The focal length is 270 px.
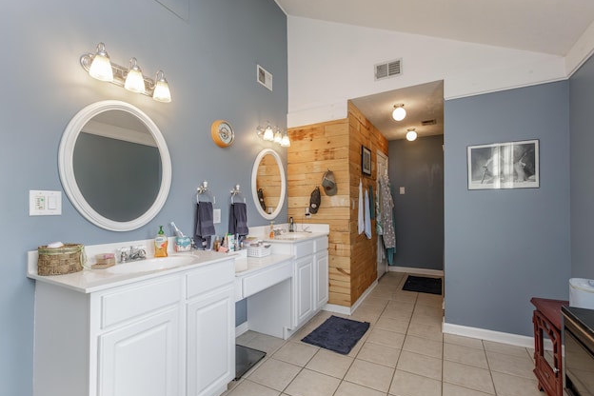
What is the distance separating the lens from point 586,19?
1859 mm

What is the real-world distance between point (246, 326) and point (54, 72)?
2480mm

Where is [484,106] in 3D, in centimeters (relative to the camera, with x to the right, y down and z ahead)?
(176, -86, 254)

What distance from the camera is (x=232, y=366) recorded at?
5.99 feet

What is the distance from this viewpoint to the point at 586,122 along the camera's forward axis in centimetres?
203

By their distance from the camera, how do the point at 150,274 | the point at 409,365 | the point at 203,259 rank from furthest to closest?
1. the point at 409,365
2. the point at 203,259
3. the point at 150,274

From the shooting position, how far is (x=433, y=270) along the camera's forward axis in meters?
4.79

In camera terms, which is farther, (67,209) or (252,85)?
(252,85)

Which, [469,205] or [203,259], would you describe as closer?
[203,259]

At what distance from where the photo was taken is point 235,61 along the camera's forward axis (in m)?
2.71

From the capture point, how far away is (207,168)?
2341mm

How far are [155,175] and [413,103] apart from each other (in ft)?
9.62

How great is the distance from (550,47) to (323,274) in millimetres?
2903

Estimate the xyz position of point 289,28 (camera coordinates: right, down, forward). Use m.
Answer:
(-0.10, -2.27, 3.62)

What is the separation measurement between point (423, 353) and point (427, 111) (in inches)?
112

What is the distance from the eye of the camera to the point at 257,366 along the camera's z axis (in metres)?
2.12

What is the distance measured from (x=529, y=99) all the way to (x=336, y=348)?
2.79 metres

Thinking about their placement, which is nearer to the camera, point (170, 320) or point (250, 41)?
point (170, 320)

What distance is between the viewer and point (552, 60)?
2313 millimetres

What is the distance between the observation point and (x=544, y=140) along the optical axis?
2338 mm

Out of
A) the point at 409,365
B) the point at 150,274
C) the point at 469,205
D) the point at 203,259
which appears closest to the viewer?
the point at 150,274

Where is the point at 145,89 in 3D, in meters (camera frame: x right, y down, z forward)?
(-1.04, -0.75, 1.85)

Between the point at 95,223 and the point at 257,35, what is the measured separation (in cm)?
255
